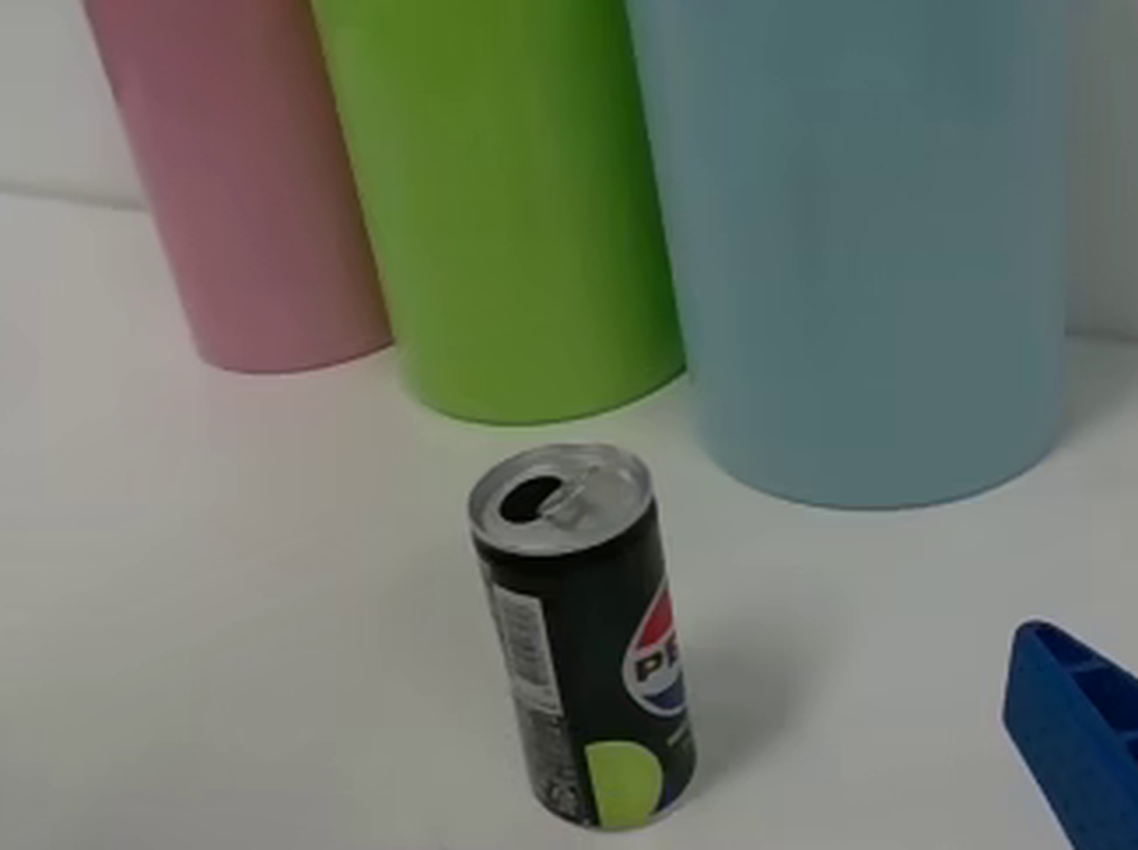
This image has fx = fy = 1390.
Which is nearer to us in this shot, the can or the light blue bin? the can
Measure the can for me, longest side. around 4.5 in
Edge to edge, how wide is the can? around 1.8 in
